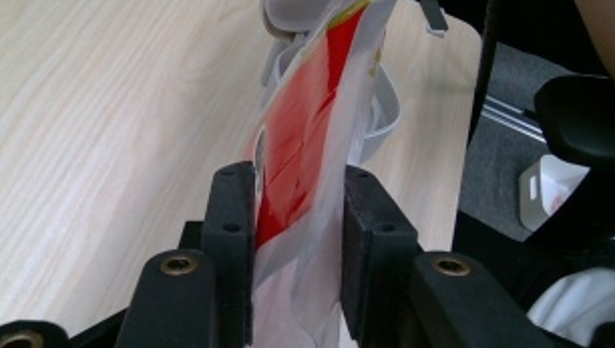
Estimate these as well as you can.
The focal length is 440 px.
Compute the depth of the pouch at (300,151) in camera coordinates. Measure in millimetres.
103 mm

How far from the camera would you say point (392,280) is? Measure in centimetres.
8.6 cm

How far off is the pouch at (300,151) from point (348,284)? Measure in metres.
0.032 m

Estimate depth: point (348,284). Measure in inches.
3.7 in

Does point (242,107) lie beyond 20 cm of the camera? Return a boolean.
True

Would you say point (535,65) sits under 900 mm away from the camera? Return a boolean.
False

